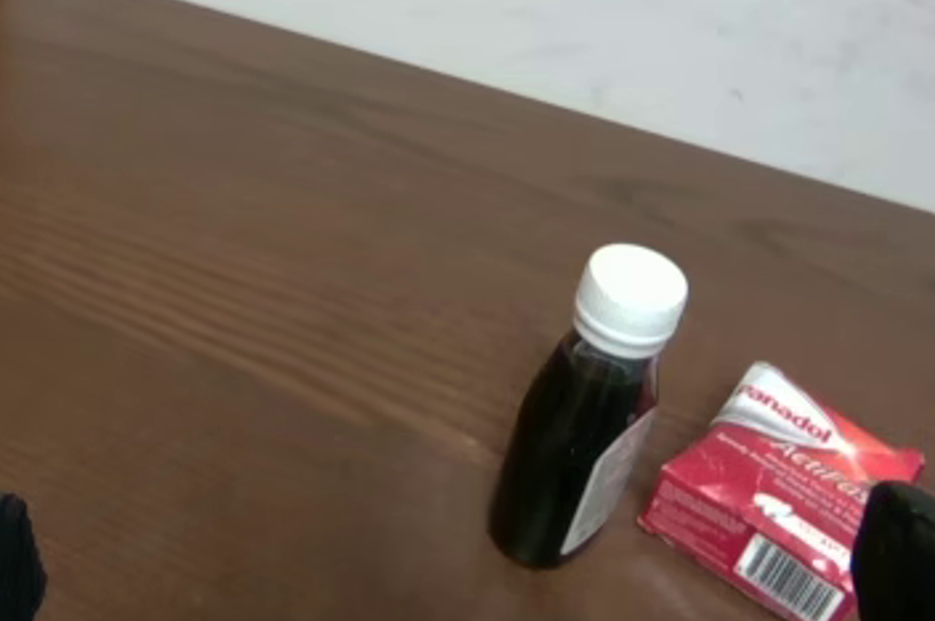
Moving the white cap at (628,303) the greatest distance sideways to touch a side border, which border, left or right, would it touch?
Answer: left
Should a stitched panorama frame go on the right or left edge to reveal more space on the side of the gripper opposite the white cap at (628,303)?
Answer: left
